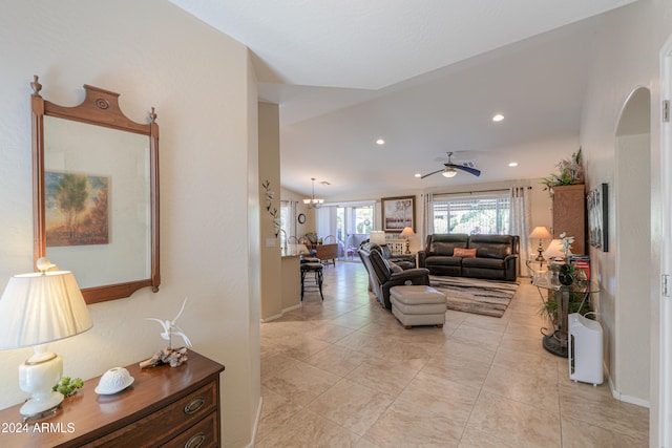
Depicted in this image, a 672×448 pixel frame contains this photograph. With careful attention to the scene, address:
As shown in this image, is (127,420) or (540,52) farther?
(540,52)

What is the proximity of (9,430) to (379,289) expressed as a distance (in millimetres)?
4107

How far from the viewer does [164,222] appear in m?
1.38

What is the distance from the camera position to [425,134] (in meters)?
5.16

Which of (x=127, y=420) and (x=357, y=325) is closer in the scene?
(x=127, y=420)

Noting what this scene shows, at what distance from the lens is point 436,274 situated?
7.15 metres

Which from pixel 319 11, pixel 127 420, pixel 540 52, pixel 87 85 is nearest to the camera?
pixel 127 420

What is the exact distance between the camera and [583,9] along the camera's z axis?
4.73ft

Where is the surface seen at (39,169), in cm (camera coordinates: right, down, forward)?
(-109, -20, 100)

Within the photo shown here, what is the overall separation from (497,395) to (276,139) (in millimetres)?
3880

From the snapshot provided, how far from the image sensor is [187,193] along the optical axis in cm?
147

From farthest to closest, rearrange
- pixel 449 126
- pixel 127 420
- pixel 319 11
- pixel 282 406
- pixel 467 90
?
pixel 449 126, pixel 467 90, pixel 282 406, pixel 319 11, pixel 127 420

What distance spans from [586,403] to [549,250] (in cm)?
197

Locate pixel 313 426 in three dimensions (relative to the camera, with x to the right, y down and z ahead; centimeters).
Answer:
(-16, 142, 192)

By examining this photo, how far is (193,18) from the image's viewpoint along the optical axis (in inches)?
58.9

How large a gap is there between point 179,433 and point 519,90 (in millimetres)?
4874

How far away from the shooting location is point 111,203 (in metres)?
1.19

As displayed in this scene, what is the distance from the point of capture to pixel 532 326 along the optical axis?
3.64m

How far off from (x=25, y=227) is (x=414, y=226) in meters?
8.38

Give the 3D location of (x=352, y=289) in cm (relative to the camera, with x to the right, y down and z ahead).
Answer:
(35, 142, 596)

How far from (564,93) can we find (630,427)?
385cm

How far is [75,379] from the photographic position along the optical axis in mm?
1098

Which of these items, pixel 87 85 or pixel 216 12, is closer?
pixel 87 85
